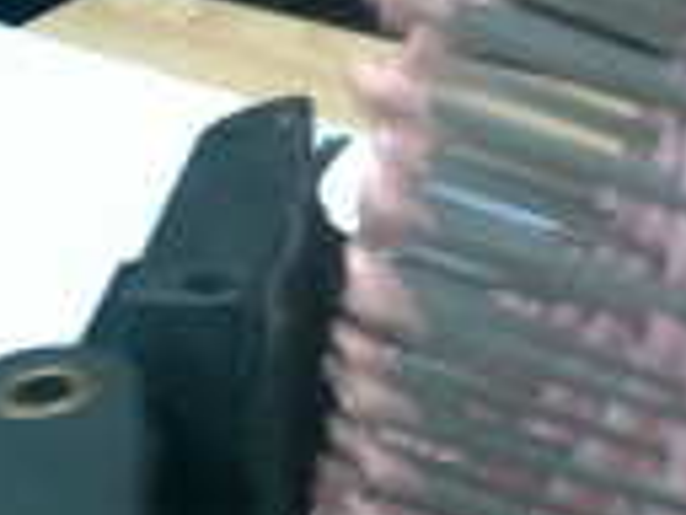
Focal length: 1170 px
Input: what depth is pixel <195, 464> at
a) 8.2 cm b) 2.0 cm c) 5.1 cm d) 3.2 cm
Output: a
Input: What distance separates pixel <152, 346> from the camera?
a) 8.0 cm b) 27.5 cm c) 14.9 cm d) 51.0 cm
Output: a
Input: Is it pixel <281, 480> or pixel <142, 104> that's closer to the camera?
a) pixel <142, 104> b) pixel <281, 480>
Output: b
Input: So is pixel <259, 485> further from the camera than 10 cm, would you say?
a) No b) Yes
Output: a
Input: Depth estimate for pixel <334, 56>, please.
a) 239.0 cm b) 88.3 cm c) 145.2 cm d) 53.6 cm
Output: d
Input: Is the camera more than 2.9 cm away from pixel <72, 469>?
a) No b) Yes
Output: b
